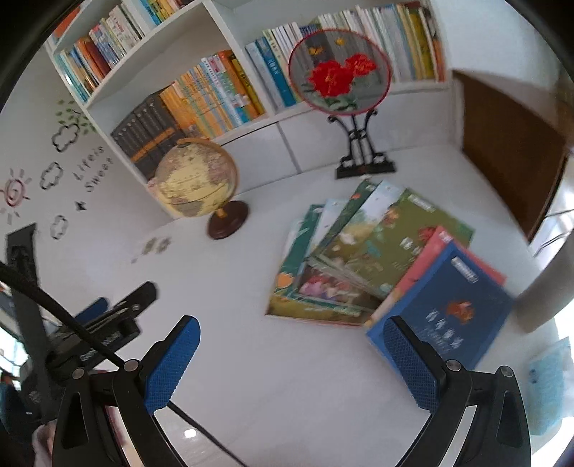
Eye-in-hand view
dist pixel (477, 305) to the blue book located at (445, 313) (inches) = 2.5
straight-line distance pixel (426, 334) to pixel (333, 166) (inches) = 19.0
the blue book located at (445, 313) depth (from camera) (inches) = 10.0
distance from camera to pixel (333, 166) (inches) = 22.5
